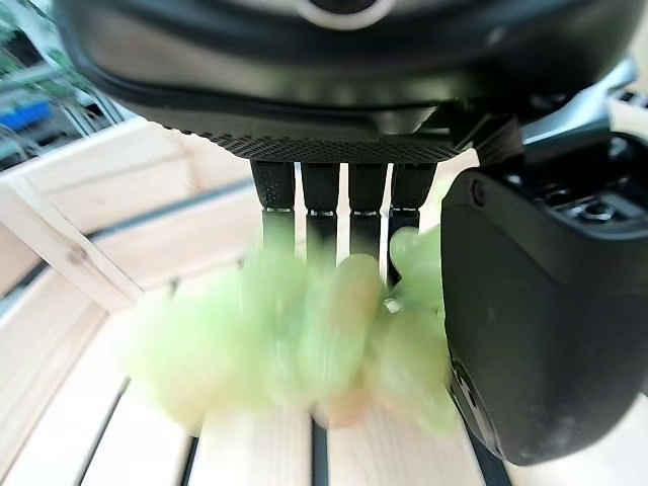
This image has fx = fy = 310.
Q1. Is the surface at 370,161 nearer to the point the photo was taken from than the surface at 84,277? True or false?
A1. True

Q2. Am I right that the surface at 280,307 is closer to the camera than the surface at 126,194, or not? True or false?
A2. True

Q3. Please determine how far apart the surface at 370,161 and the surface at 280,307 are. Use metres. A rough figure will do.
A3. Close to 0.06 m.

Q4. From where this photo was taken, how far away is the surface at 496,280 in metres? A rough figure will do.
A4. About 0.07 m.

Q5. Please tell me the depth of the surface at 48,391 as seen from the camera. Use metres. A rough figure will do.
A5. It's roughly 0.24 m from the lens.

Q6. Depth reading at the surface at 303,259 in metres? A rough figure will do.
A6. It's 0.13 m away.

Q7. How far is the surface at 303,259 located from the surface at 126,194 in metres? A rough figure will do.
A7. Somewhere around 0.23 m.

